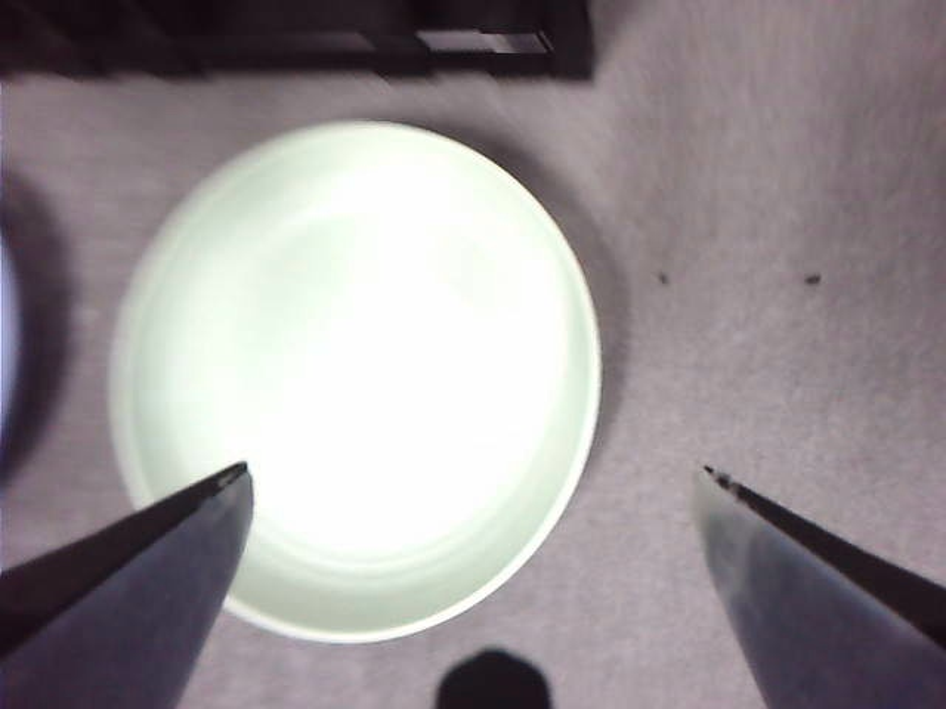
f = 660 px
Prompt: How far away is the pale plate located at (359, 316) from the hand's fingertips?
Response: 6.6 in, roughly.

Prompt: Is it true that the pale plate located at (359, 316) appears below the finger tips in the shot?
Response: No.

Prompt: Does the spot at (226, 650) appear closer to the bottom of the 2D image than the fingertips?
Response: Yes.

